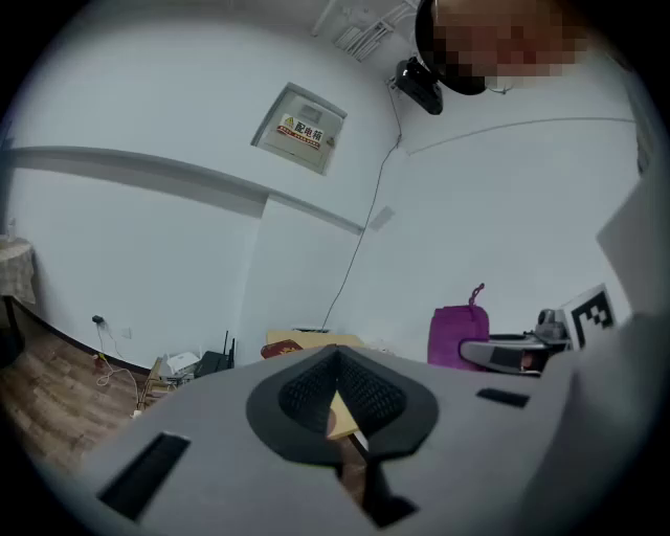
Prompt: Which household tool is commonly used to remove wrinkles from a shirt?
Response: A clothes iron

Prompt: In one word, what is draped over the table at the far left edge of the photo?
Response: Cloth

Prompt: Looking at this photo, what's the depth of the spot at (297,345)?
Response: roughly 67.3 cm

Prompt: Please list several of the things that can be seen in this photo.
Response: The photo shows a purple pouch, a black-and-white patterned marker, a wall panel with a sign, cables, a wooden-looking floor and part of a gripper.

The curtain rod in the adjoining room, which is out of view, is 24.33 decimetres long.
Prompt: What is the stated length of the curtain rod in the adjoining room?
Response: The curtain rod is stated to be 24.33 decimetres long.

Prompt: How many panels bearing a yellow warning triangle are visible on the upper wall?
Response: One panel

